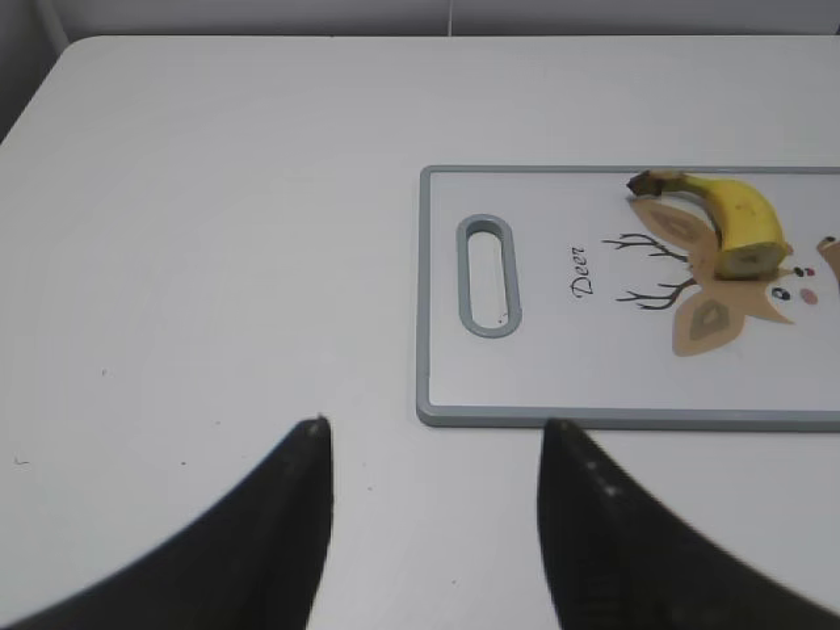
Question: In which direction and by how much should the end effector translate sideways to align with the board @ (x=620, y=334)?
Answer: 120mm right

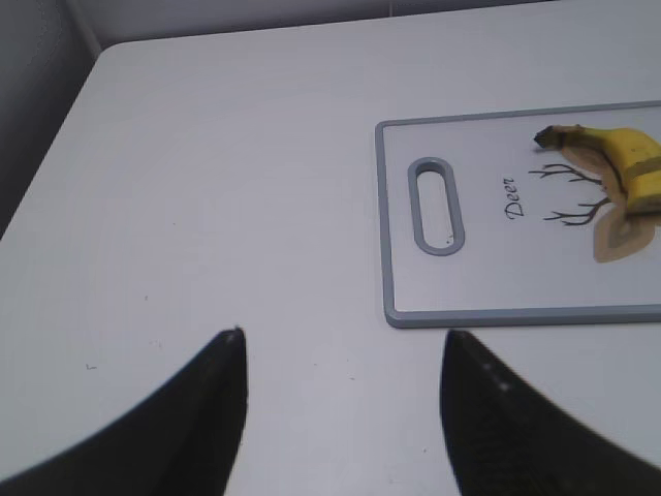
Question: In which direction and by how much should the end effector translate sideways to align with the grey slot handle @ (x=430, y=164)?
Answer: 84mm right

